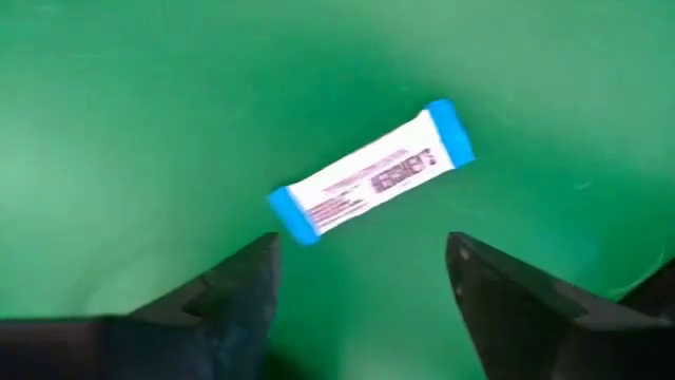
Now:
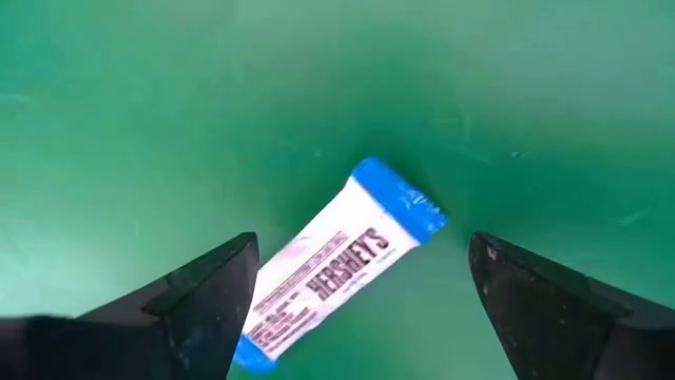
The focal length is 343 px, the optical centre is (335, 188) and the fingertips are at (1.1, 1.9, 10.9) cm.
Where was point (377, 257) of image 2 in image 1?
[425, 170]
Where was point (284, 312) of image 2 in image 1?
[343, 198]
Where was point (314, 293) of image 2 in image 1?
[372, 187]
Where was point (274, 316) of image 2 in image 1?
[336, 199]
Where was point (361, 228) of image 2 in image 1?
[421, 147]
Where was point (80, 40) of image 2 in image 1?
out of view
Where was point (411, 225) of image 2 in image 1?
[453, 154]
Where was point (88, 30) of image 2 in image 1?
out of view
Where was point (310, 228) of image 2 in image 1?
[383, 140]
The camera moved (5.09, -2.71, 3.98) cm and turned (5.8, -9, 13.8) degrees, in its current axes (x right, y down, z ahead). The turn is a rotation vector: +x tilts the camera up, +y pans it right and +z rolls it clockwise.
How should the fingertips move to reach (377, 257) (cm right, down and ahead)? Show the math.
Same point in image 1: (425, 170)
Lens distortion: small
Without the rotation = (425, 170) rotated by (-5.8, 9, -13.8) degrees = (481, 176)
Shift in x = 481 − 377 = 104 px
Pixels from centre = 481 − 335 = 146 px
Depth = (focal length × move right − pixels from centre × move ahead) / shift = (343 × 5.09 − 146 × 3.98) / 104 = (1745.87 − 581.08) / 104 = 1164.79 / 104 = 11.2 cm
Right of the camera = (x − centre x) × depth / focal length = (377 − 335) × 11.2 / 343 = 1.4 cm
Down from the camera = (y − centre y) × depth / focal length = (257 − 188) × 11.2 / 343 = 2.3 cm
From the fingertips = (right, down, depth) − fingertips = (1.4, 2.3, 11.2) − (1.1, 1.9, 10.9) = (0.3, 0.4, 0.3) cm
Between the fingers? yes
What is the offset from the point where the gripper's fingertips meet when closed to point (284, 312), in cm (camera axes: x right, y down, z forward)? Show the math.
Same point in image 1: (343, 198)
Lens distortion: small
Without the rotation = (343, 198) rotated by (-5.8, 9, -13.8) degrees = (404, 224)
Shift in x = 404 − 284 = 120 px
Pixels from centre = 404 − 335 = 69 px
Depth = (focal length × move right − pixels from centre × move ahead) / shift = (343 × 5.09 − 69 × 3.98) / 120 = (1745.87 − 274.62) / 120 = 1471.25 / 120 = 12.3 cm
Right of the camera = (x − centre x) × depth / focal length = (284 − 335) × 12.3 / 343 = -1.8 cm
Down from the camera = (y − centre y) × depth / focal length = (312 − 188) × 12.3 / 343 = 4.4 cm
From the fingertips = (right, down, depth) − fingertips = (-1.8, 4.4, 12.3) − (1.1, 1.9, 10.9) = (-2.9, 2.5, 1.4) cm
Between the fingers? no
